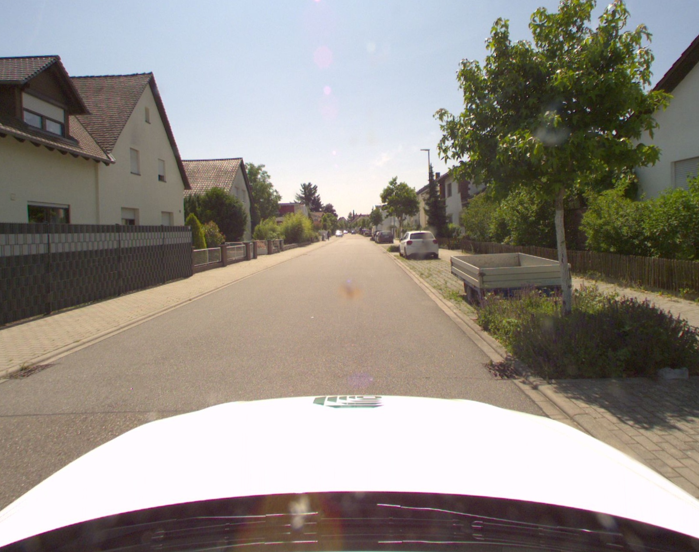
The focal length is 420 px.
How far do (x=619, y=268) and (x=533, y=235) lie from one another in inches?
235

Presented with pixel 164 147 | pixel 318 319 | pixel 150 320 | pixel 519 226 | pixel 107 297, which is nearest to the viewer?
pixel 318 319

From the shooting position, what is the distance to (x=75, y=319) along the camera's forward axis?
26.5 ft

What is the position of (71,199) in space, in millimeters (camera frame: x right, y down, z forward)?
(-9579, -2602, 14096)

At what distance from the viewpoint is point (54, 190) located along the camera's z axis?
43.2 feet

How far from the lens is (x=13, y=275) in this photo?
7675 millimetres

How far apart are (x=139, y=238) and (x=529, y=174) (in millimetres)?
10627

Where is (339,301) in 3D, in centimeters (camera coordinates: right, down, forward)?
(-23, 54, 929)

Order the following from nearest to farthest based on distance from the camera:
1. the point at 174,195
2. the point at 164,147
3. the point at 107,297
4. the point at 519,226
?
the point at 107,297, the point at 519,226, the point at 164,147, the point at 174,195

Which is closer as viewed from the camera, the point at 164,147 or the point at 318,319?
the point at 318,319

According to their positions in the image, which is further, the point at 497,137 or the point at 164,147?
the point at 164,147

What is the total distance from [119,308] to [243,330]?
4.10m

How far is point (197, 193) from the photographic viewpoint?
3087 centimetres

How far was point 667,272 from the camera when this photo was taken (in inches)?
342

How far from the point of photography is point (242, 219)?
30.5 meters

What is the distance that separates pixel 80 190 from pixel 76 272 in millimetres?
6932

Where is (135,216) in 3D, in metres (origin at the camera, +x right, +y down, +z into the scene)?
(-9.71, -2.67, 18.71)

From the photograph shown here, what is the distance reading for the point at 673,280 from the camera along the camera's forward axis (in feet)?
28.0

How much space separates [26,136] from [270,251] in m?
19.0

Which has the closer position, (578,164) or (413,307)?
(578,164)

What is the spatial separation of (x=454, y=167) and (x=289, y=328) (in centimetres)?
356

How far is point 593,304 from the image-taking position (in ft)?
20.0

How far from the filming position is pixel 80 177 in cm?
1451
